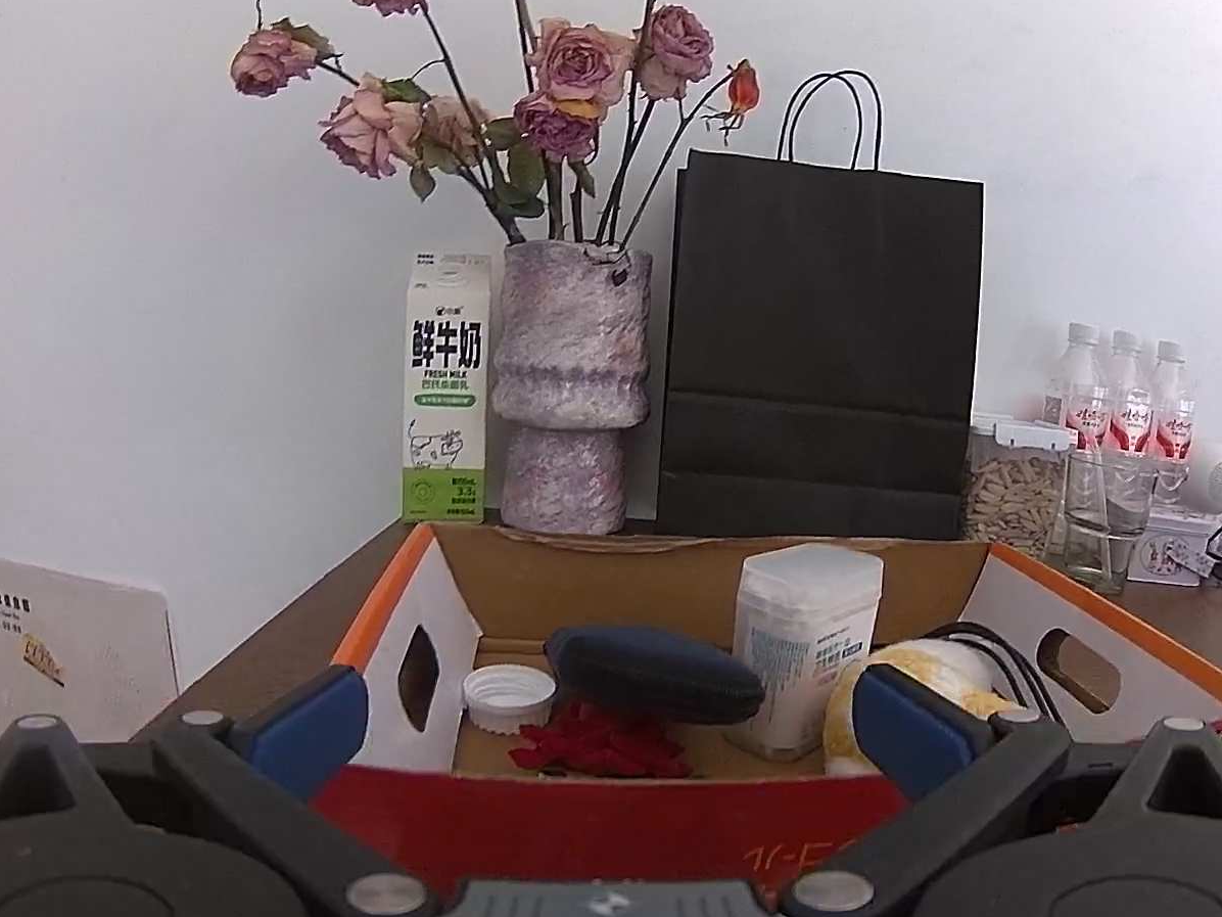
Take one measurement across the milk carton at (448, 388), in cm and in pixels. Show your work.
Real span ~ 7.1 cm
Opposite edges: (403, 387), (485, 389)
Span in pixels = sqrt((485 - 403)**2 + (389 - 387)**2) = 82 px
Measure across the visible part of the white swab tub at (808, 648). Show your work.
Real span ~ 10.0 cm
Opposite edges: (773, 761), (819, 544)
Span in pixels = sqrt((819 - 773)**2 + (761 - 544)**2) = 222 px
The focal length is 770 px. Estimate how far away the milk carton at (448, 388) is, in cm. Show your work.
Depth = focal length * real span / span in pixels = 770 * 7.1 / 82 = 66.7 cm
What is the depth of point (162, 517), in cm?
79.4
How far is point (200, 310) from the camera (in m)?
0.742
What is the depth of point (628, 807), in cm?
17.7
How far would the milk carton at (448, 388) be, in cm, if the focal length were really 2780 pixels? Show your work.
Depth = focal length * real span / span in pixels = 2780 * 7.1 / 82 = 240.7 cm
